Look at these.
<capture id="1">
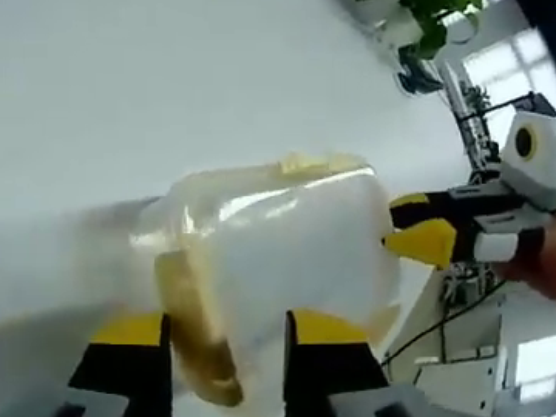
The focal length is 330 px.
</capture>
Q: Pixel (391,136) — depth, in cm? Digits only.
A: 50.5
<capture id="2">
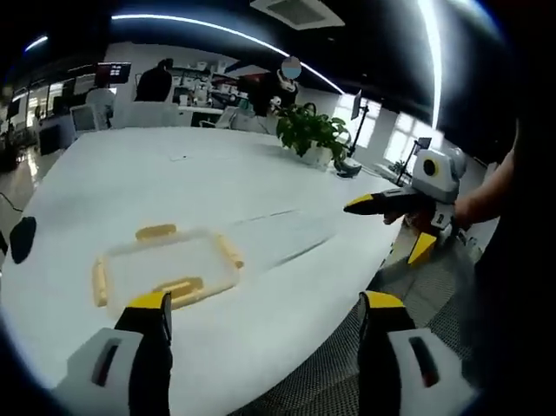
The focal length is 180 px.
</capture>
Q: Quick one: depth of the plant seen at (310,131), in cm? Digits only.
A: 77.4
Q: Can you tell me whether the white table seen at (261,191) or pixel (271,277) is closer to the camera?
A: pixel (271,277)
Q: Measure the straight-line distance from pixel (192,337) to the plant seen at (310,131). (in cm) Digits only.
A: 83.8
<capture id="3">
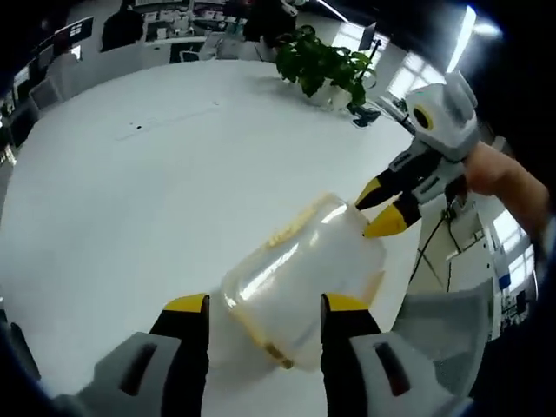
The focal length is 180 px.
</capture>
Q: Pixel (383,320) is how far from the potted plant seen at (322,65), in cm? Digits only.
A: 67.5
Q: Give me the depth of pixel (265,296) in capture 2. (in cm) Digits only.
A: 21.4
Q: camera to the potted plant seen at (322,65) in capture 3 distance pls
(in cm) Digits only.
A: 43.6
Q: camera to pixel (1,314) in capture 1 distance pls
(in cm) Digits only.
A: 9.9
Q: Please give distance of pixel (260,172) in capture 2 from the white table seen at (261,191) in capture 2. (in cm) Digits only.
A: 14.9
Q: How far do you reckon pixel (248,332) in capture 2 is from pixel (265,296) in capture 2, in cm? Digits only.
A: 5.7
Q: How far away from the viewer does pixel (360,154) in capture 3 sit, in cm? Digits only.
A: 46.1
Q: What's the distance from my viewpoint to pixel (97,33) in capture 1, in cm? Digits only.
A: 15.8
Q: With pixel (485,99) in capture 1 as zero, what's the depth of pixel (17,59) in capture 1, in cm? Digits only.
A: -322.9
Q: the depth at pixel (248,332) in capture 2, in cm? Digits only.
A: 16.5
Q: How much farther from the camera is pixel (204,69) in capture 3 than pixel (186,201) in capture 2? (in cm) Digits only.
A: 24.4
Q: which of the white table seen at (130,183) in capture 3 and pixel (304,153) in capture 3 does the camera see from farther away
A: pixel (304,153) in capture 3
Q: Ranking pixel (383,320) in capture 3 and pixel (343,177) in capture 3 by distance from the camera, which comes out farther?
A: pixel (343,177) in capture 3
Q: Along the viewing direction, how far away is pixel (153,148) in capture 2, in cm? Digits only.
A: 53.9
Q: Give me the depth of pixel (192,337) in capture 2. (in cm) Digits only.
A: 13.8
